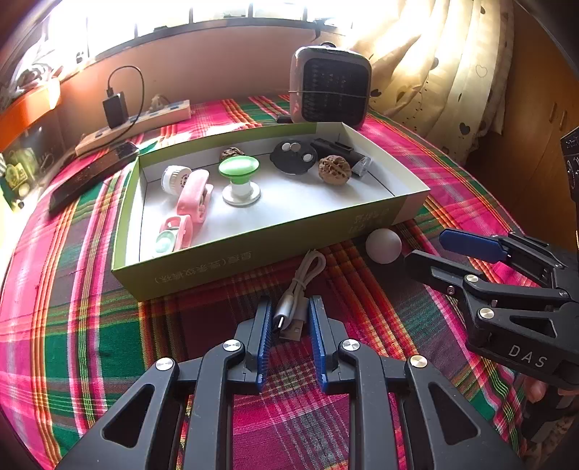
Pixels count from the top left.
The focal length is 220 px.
- 200 mm — is the spot at pixel (298, 115) closer than that to the camera?
- no
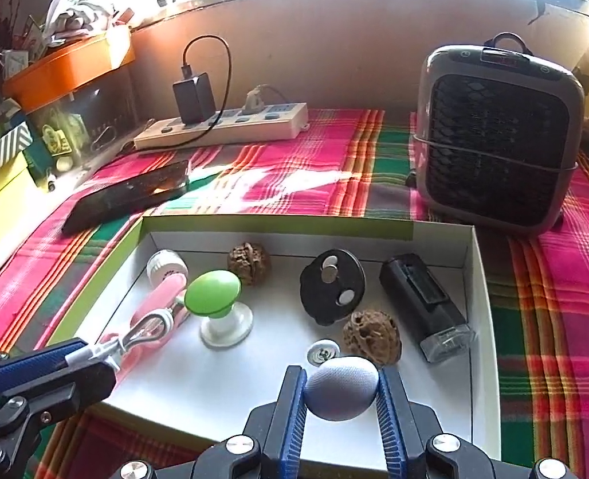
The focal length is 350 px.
- 40 mm — is the spot at pixel (507, 468) closer than that to the camera?
- no
